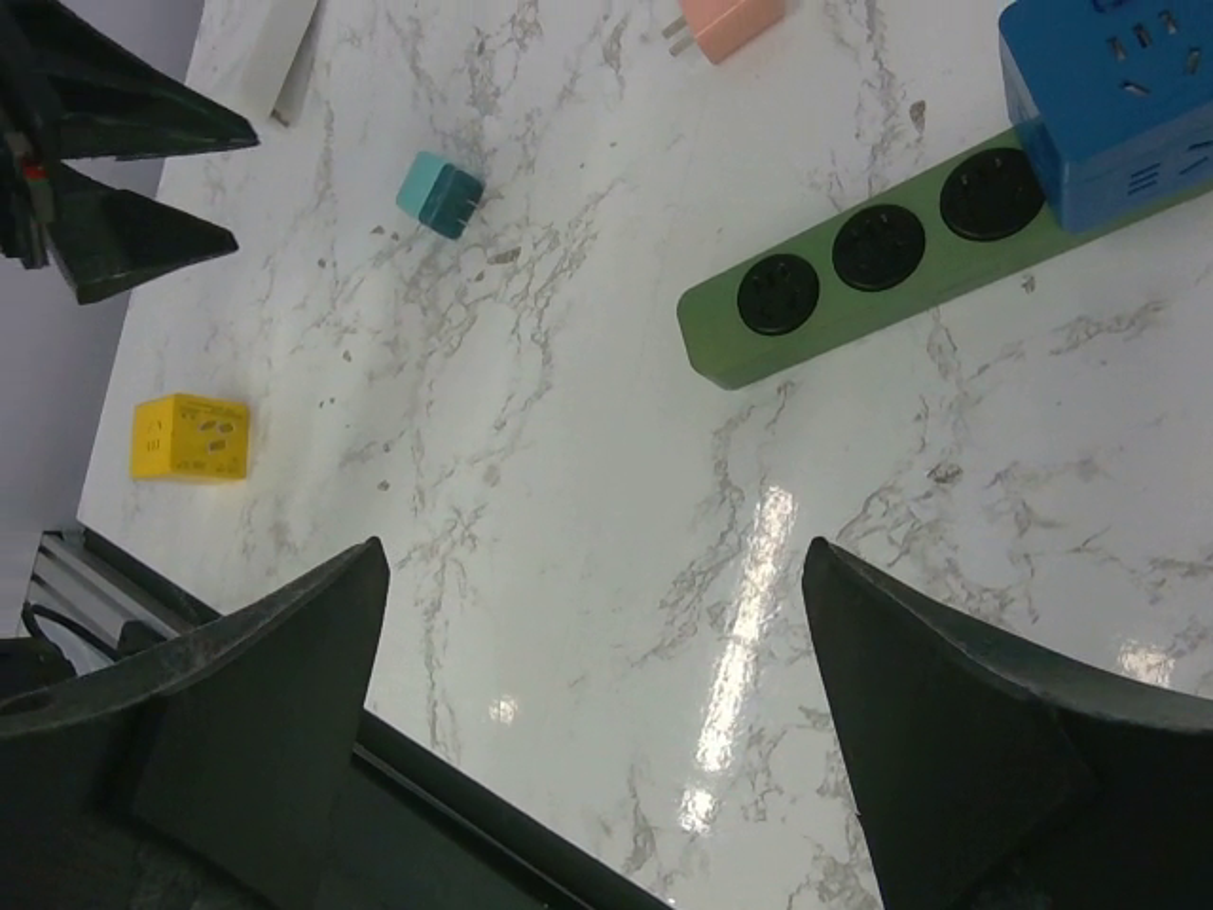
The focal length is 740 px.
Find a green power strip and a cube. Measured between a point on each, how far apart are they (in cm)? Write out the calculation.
Green power strip: pixel (785, 308), depth ≈ 32.1 cm
Cube: pixel (186, 436), depth ≈ 53.9 cm
Gap across the image ≈ 38.7 cm
Depth gap = 53.9 - 32.1 = 21.8 cm
Total distance = √(gap across the image² + depth gap²) = √(38.7² + 21.8²) = 44.4 cm
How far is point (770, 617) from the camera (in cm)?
33.9
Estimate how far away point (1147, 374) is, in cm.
27.4
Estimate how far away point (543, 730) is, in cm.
39.8
